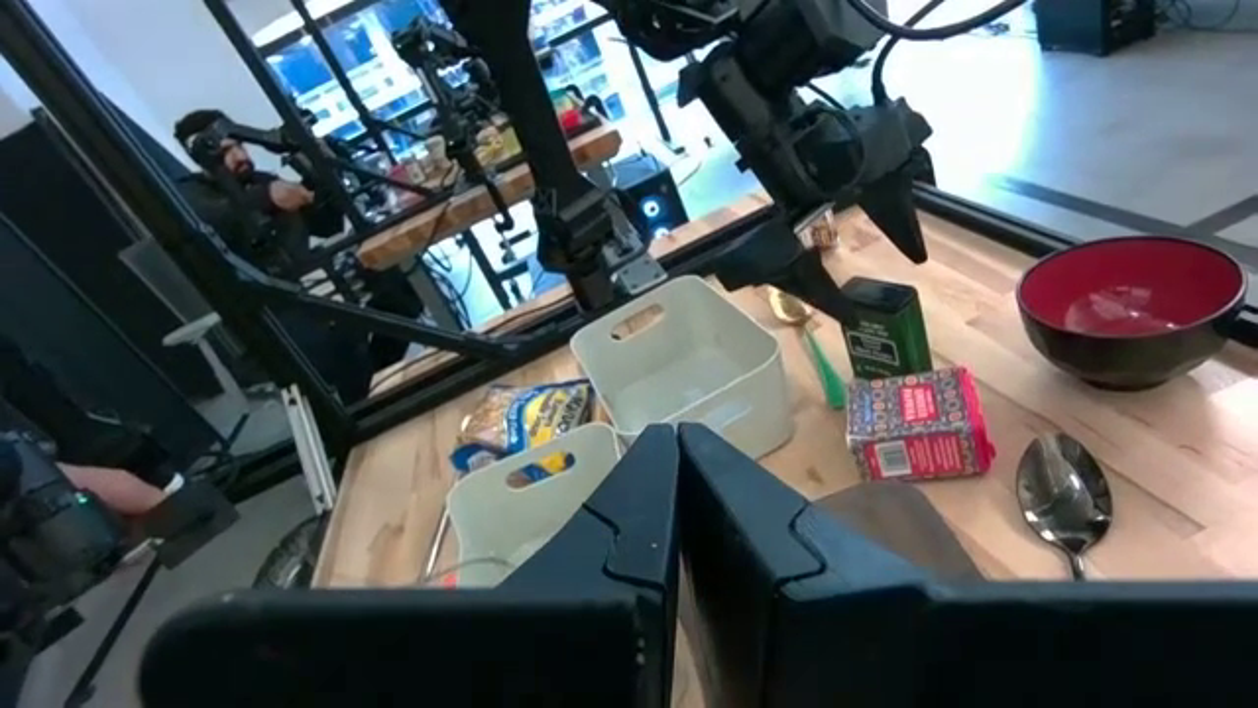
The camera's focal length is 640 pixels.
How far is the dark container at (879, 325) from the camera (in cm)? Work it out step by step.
Real size ≈ 5.6 cm
Edge pixels: (844, 333), (921, 319)
Size in pixels = √((921 - 844)² + (333 - 319)²) = 78 px
Depth = focal length × real size / size in pixels = 640 × 5.6 / 78 = 45.9 cm
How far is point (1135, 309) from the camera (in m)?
0.423
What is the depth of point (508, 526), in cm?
50.5
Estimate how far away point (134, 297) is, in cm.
316.0
